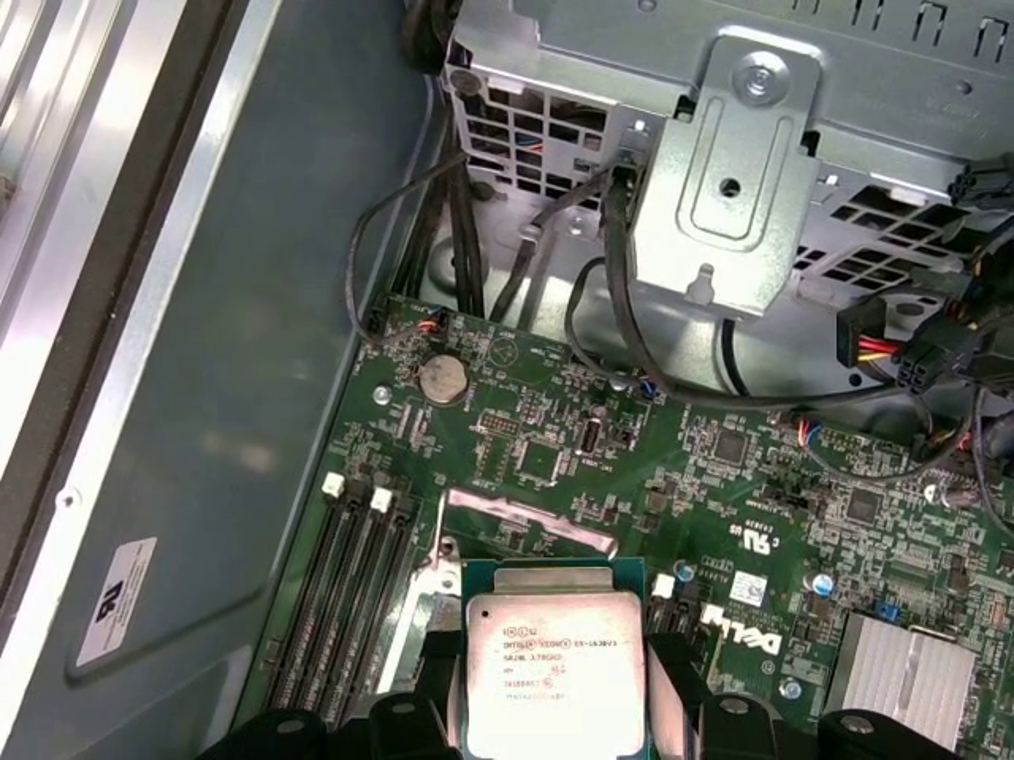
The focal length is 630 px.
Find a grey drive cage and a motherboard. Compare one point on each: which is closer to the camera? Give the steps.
Grey drive cage: at (745, 160), depth ~ 18.9 cm
Motherboard: at (636, 461), depth ~ 26.2 cm
Compare the depths: 18.9 < 26.2
Closer to the camera: grey drive cage
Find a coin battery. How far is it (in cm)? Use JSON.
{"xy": [444, 377], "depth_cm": 26.4}
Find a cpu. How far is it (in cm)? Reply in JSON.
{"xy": [553, 662], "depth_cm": 15.0}
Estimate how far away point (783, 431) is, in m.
0.261
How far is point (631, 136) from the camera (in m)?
0.210
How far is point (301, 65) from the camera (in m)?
0.160
